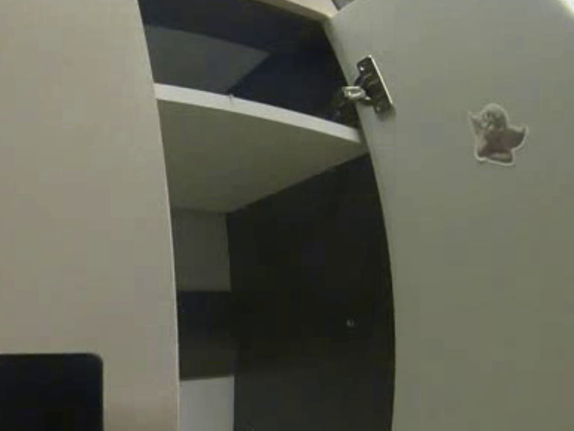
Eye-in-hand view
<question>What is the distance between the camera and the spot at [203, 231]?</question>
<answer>50.2 cm</answer>
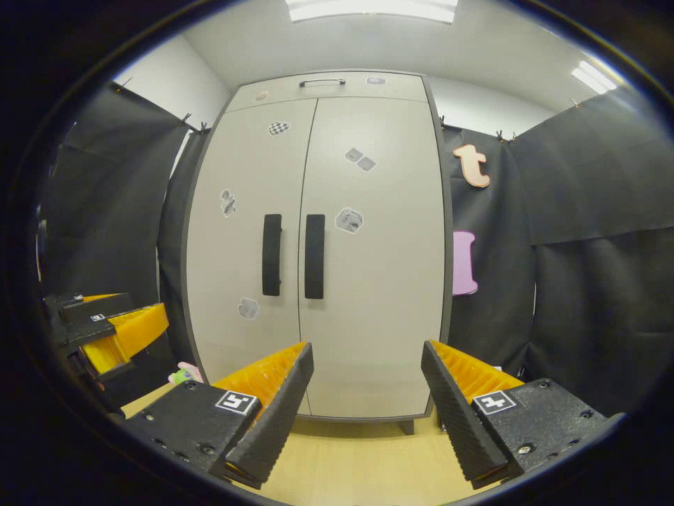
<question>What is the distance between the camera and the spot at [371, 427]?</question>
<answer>40.6 cm</answer>
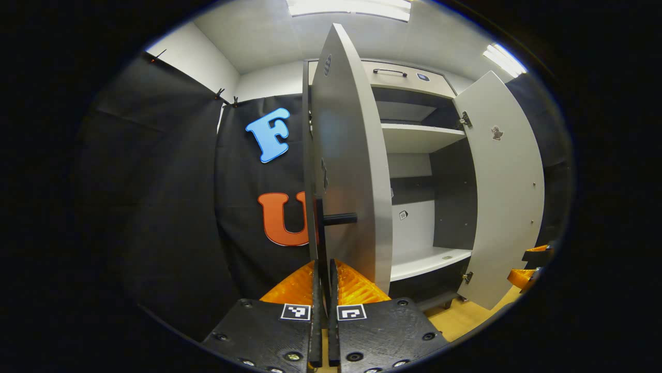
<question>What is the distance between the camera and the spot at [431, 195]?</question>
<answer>49.7 cm</answer>
